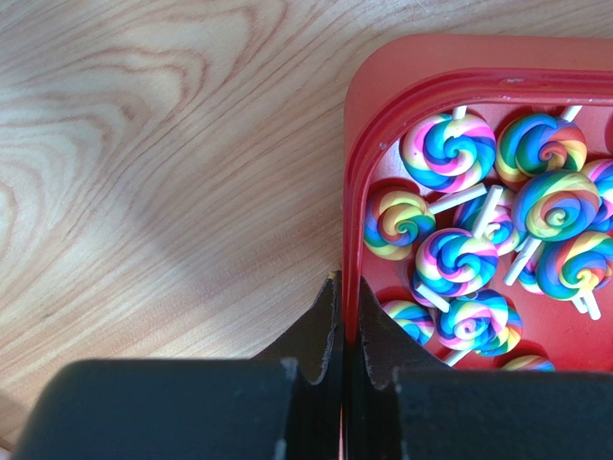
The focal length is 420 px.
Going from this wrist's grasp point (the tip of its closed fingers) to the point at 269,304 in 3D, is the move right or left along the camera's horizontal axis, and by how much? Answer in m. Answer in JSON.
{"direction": "left", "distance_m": 0.030}

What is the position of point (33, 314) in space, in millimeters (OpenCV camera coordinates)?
(-96, 30, 157)

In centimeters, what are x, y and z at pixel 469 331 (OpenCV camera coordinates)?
(6.4, 4.0, 15.7)

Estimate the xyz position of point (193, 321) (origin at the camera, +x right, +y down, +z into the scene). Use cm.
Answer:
(-4.4, 3.7, 17.0)

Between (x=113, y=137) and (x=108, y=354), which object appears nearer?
(x=113, y=137)

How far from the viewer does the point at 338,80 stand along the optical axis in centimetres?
13.4

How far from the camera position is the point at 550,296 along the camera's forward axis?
0.154 metres

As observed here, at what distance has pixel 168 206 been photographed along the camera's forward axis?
146 mm

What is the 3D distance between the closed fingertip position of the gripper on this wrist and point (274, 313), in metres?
0.042

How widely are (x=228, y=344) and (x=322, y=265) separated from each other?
5.3 cm

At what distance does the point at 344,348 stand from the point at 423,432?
0.178 ft

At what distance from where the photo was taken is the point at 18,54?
0.119 metres

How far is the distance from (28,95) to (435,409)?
0.451 feet

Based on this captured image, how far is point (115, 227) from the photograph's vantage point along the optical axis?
14.6cm

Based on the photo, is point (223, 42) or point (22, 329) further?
point (22, 329)

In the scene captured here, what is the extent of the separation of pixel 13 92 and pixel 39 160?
1.9 centimetres

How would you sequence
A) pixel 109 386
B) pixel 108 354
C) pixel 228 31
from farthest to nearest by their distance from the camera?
pixel 108 354, pixel 228 31, pixel 109 386

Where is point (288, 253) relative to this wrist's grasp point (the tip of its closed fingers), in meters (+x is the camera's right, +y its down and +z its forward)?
(-0.022, -0.011, 0.014)

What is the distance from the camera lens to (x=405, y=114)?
0.086m

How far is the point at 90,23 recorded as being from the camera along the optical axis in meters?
0.118

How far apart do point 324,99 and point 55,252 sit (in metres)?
0.103

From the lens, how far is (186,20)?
120mm

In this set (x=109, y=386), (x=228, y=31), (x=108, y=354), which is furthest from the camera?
(x=108, y=354)

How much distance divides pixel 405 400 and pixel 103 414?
0.075 ft

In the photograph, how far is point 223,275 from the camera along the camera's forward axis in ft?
0.532

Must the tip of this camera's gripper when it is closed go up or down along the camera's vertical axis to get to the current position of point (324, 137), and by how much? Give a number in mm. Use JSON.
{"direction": "up", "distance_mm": 52}

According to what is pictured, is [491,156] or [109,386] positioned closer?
[109,386]
